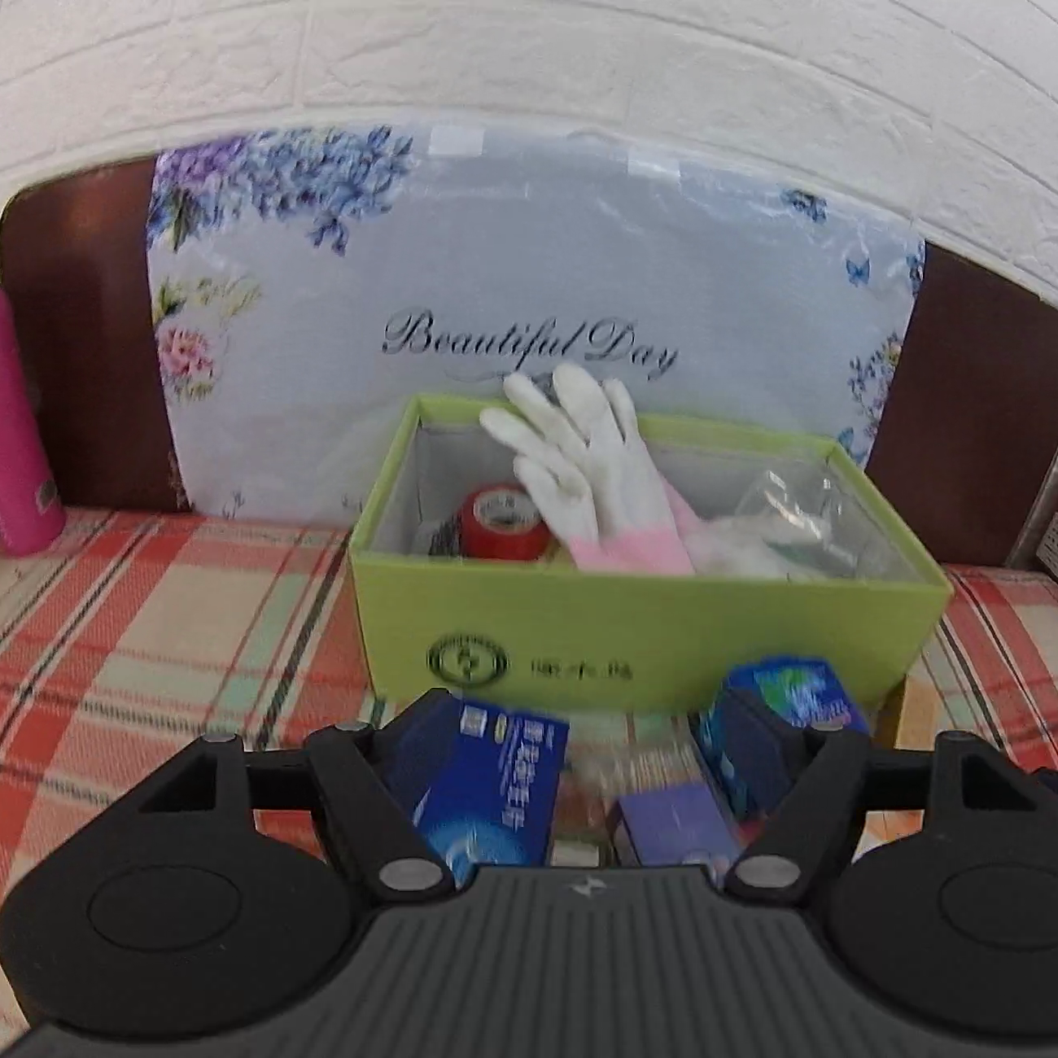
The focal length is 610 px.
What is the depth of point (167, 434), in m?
0.33
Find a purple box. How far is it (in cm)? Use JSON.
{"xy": [668, 823], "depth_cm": 20.7}
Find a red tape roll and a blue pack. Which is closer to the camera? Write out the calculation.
Red tape roll: at (507, 521), depth ≈ 30.2 cm
Blue pack: at (791, 699), depth ≈ 23.5 cm
Comparison: 23.5 < 30.2
Answer: blue pack
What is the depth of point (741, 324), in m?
0.33
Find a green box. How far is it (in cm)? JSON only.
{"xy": [644, 618], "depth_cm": 24.6}
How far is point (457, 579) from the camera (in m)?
0.23
